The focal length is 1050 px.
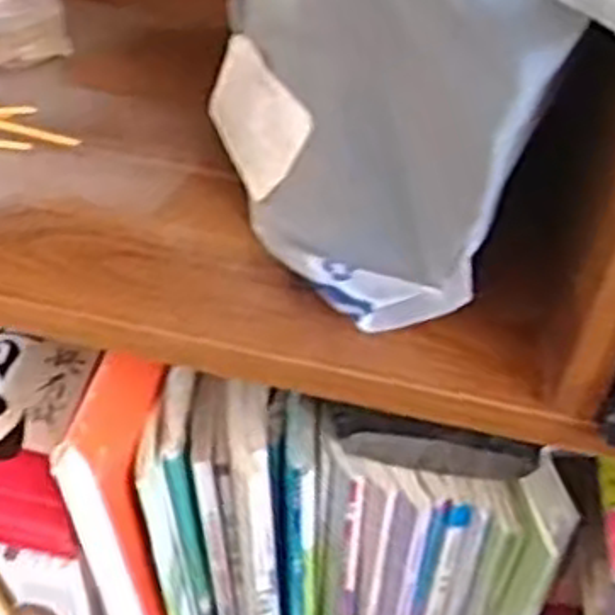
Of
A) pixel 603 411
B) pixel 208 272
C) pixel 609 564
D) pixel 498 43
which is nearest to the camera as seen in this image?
pixel 498 43

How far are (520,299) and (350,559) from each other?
0.195m

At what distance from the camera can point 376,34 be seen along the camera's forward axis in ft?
1.174

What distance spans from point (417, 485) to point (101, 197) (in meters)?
0.205

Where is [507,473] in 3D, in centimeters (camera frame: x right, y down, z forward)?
(9.3, 7.7, 51.3)

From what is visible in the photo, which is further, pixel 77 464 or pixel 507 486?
pixel 507 486

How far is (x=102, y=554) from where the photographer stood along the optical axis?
471 millimetres

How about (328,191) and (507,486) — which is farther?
(507,486)

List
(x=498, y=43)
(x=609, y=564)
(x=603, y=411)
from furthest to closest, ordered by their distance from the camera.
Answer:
(x=609, y=564), (x=603, y=411), (x=498, y=43)

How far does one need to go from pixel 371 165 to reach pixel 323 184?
0.028m

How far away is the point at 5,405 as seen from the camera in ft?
1.616

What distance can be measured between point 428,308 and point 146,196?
5.27 inches

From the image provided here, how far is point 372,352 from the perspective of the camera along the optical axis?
41.0cm

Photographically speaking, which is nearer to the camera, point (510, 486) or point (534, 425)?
point (534, 425)

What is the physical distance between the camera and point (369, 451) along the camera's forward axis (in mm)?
537

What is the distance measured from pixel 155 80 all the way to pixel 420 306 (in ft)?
0.660

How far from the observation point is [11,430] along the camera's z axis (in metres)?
0.485

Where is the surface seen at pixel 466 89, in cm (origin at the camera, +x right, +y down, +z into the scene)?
(5.1, -7.0, 33.6)

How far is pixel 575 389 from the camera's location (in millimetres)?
384

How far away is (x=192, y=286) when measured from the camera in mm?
420

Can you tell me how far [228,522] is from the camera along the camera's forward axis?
515mm

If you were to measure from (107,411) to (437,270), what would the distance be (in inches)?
6.34

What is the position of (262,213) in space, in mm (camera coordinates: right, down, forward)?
(-19, -40, 442)
